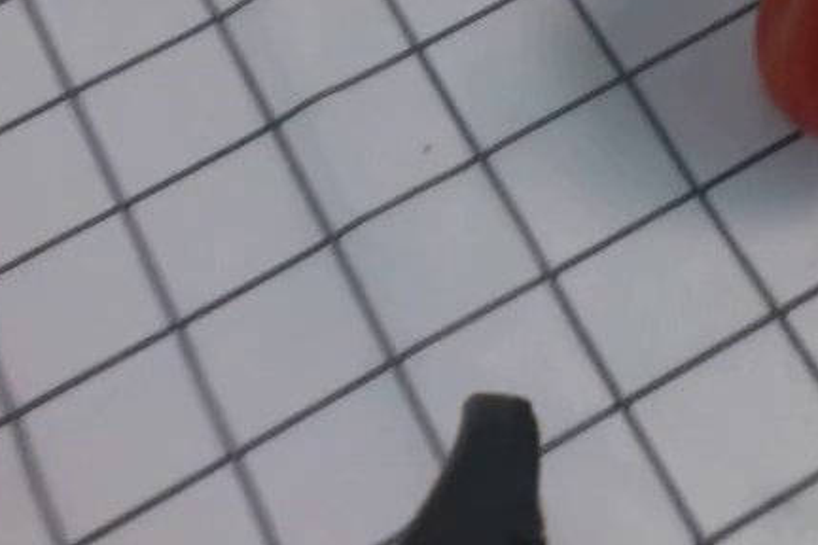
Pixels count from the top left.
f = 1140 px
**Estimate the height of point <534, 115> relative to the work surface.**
0 millimetres

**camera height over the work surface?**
313 millimetres

